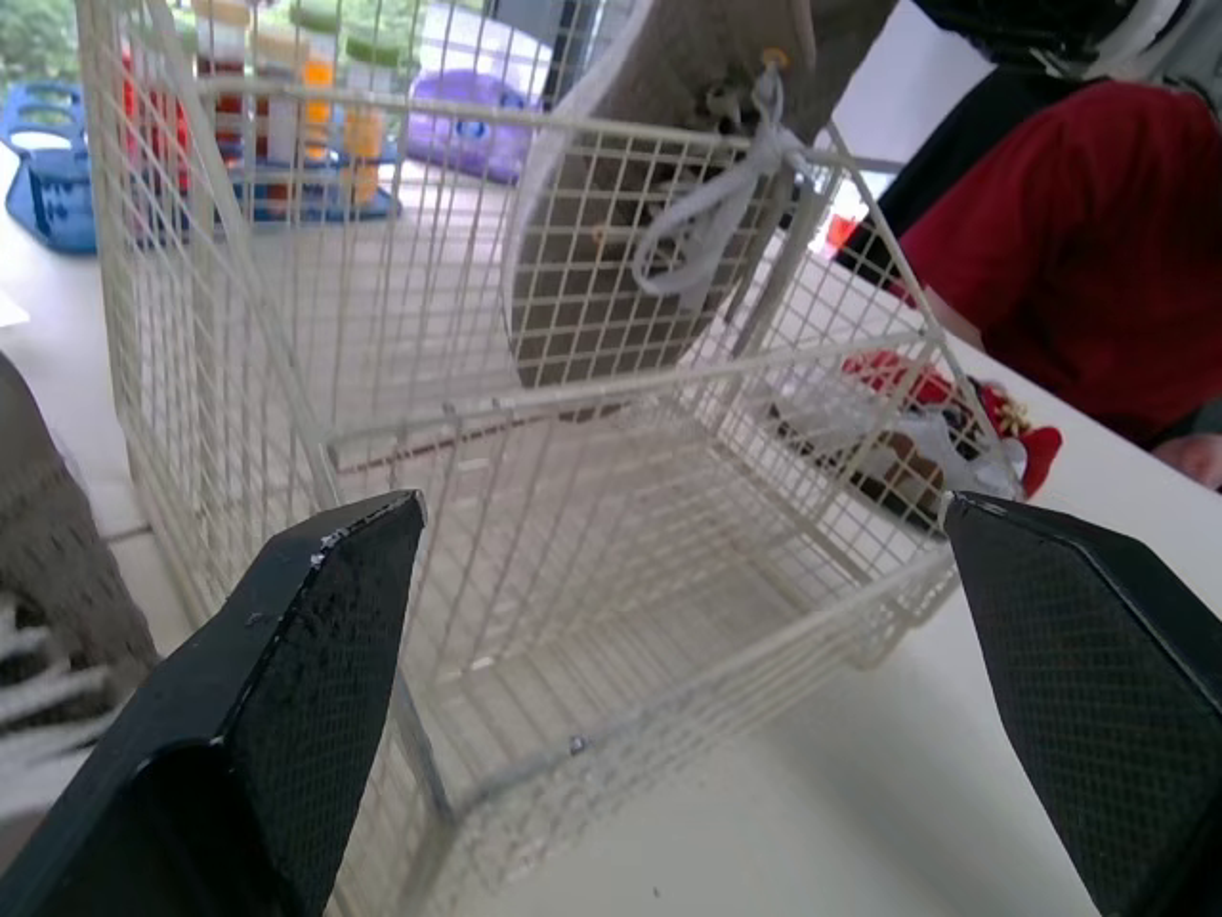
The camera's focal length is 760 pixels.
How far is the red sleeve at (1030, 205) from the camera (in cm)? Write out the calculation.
Actual span ≈ 14.3 cm
Edges: (983, 158), (1070, 245)
Span in the image = sqrt((1070 - 983)^2 + (245 - 158)^2) = 123 px
Depth = focal length * actual span / span in the image = 760 * 14.3 / 123 = 88.4 cm
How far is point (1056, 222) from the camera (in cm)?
83.8
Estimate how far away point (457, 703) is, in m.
0.249
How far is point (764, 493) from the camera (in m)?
0.391
